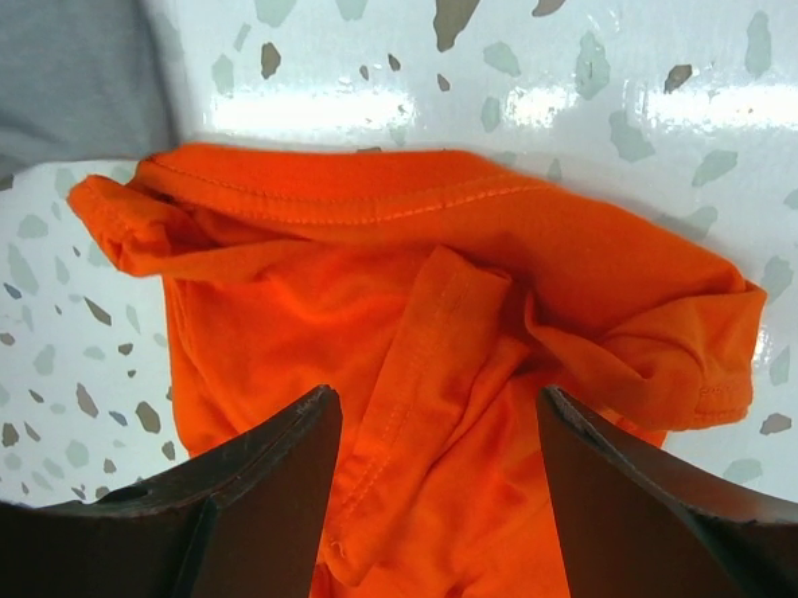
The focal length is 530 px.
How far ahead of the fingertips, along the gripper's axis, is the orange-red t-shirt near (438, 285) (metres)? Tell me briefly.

0.053 m forward.

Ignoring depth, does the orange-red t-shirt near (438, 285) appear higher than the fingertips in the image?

Yes.

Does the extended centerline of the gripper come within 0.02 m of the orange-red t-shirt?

Yes

